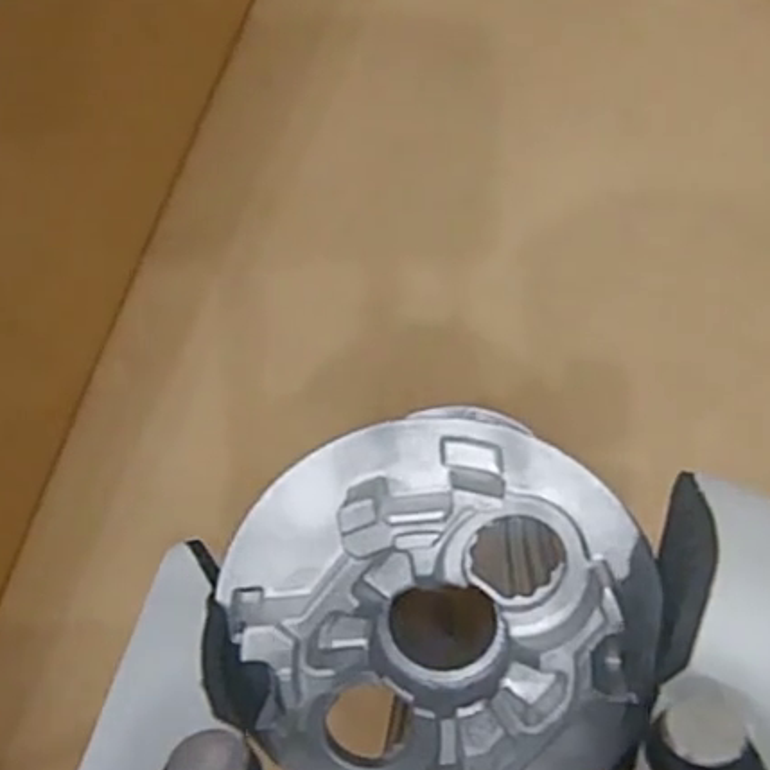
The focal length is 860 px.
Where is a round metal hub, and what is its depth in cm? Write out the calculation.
Pixel: (437, 562)
Edges: (267, 676), (653, 569)
Apparent span = sqrt((653 - 267)^2 + (676 - 569)^2) = 401 px
Real span ≈ 4.9 cm
Depth = focal length * real span / apparent span = 860 * 4.9 / 401 = 10.5 cm
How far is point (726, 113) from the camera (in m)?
0.161
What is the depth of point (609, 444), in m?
0.172
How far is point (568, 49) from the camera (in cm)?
15.8
